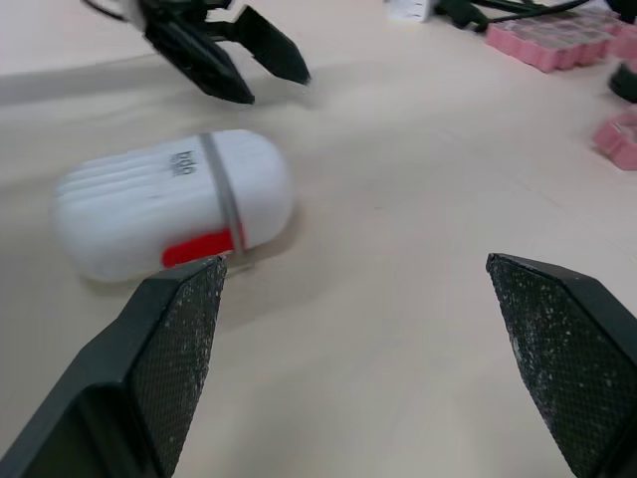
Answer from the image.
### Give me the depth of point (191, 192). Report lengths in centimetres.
16.6 centimetres

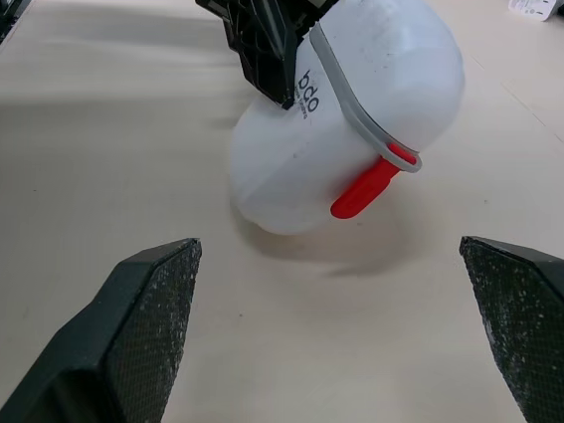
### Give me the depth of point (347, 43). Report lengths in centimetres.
13.8 centimetres

